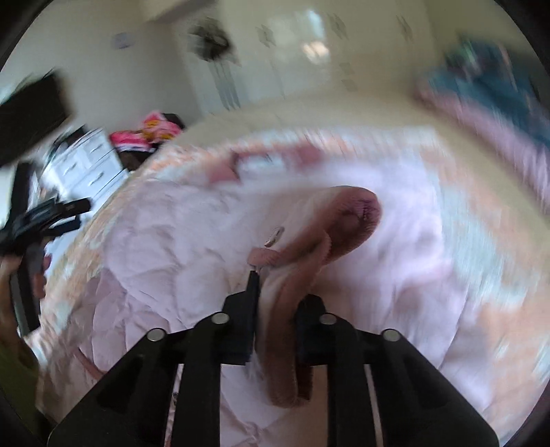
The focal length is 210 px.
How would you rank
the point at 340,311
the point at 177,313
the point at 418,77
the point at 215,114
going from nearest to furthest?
1. the point at 340,311
2. the point at 177,313
3. the point at 215,114
4. the point at 418,77

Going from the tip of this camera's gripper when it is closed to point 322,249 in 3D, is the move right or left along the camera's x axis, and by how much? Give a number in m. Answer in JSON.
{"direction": "right", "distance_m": 0.022}

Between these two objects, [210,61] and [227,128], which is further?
[210,61]

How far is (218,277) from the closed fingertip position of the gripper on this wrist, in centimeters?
12.5

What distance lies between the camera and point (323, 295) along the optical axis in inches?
7.40

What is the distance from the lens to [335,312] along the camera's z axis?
0.17 m

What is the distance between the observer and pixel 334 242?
0.390 ft

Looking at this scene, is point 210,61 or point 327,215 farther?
point 210,61

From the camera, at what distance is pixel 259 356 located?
0.274ft

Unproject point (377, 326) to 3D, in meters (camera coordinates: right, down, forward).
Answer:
(0.087, 0.086, 0.148)

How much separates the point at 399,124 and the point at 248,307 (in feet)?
2.34

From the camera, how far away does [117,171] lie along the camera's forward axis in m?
1.24

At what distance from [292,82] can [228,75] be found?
3.564 ft

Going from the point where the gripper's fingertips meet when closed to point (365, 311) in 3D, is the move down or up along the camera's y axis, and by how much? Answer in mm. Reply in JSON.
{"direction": "down", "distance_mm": 39}

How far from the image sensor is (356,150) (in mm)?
412

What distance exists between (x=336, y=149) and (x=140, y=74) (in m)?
2.58

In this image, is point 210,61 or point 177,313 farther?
point 210,61

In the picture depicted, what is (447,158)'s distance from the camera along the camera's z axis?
33.8 centimetres

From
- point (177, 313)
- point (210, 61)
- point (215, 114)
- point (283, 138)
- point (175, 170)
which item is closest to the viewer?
point (177, 313)

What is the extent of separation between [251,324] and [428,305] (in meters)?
0.16

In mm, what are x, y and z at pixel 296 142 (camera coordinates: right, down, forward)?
(56, -211, 504)

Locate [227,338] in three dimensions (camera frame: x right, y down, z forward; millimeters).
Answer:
(-17, 42, 69)

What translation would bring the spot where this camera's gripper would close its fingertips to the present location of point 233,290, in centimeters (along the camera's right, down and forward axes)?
(-4.4, 3.3, 8.8)

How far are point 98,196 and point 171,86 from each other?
2003mm

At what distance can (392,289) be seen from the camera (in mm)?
166

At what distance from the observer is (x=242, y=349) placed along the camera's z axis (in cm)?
6.4

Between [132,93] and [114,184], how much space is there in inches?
48.23
